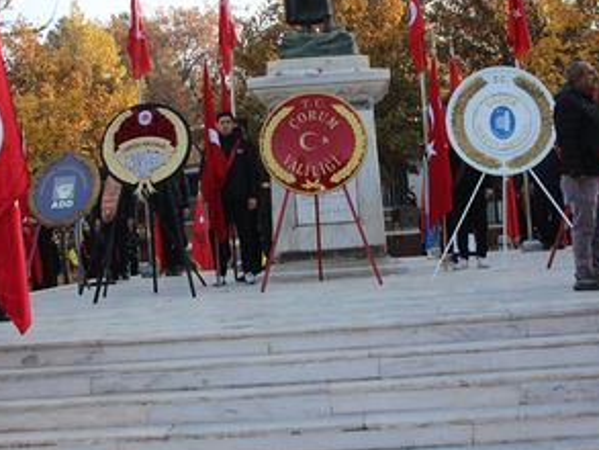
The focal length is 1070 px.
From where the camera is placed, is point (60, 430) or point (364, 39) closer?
point (60, 430)

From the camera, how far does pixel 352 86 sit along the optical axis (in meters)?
11.4

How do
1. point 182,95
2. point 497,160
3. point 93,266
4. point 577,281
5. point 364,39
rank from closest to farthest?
point 577,281
point 497,160
point 93,266
point 364,39
point 182,95

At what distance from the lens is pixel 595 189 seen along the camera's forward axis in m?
8.44

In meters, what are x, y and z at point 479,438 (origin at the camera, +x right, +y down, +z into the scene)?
(1.02, 1.21, 6.11)

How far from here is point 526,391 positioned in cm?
641

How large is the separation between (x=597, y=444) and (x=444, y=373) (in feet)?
3.84

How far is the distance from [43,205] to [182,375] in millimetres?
4993

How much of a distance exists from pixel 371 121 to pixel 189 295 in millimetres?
2699

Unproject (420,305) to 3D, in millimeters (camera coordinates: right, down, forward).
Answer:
(916, 609, 8127)

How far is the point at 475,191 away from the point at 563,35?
57.7 ft

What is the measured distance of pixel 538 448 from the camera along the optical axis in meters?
5.90

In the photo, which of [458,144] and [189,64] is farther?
[189,64]

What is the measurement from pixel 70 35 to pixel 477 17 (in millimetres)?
25761

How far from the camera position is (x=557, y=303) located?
24.6ft

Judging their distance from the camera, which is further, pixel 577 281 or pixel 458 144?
pixel 458 144

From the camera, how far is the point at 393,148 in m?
31.2

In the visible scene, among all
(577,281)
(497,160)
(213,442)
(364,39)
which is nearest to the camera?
(213,442)

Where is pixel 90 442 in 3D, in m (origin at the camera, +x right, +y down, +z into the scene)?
(-1.21, 1.26, 6.27)

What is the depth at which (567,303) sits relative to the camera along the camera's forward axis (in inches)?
292

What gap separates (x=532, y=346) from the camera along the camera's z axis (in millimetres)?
6815

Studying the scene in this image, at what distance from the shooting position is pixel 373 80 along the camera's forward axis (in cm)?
1137

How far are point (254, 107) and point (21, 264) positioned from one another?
82.5 feet
